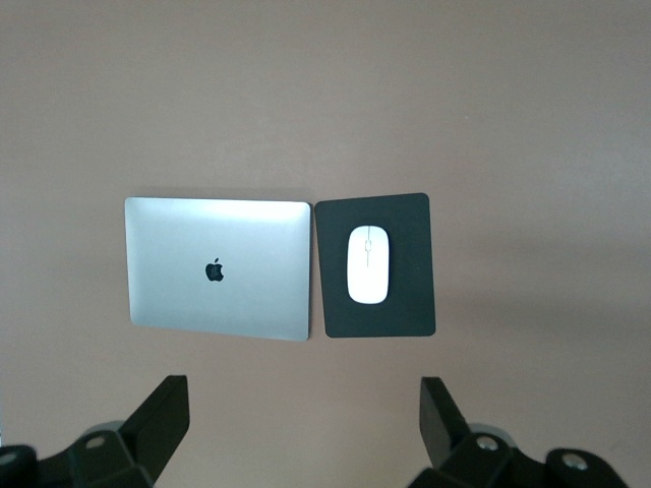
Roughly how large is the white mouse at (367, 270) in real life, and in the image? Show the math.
True size ≈ 11.1 cm
Endpoints: (366, 303), (369, 226)
Size in the image = √((369 - 366)² + (303 - 226)²) = 77 px
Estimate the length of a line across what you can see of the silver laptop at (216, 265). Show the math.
True size ≈ 21.0 cm
Endpoints: (215, 331), (219, 199)
Size in the image = √((219 - 215)² + (331 - 199)²) = 132 px
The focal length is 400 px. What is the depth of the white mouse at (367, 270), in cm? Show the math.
Depth = focal length × true size / size in the image = 400 × 11.1 / 77 = 57.7 cm
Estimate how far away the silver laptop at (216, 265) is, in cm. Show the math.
Depth = focal length × true size / size in the image = 400 × 21.0 / 132 = 63.6 cm
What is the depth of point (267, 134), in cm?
58.0
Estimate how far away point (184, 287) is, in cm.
62.8
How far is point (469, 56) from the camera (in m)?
0.521
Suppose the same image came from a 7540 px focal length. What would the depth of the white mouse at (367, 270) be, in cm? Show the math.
Depth = focal length × true size / size in the image = 7540 × 11.1 / 77 = 1086.9 cm
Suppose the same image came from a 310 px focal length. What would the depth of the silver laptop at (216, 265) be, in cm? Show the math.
Depth = focal length × true size / size in the image = 310 × 21.0 / 132 = 49.3 cm
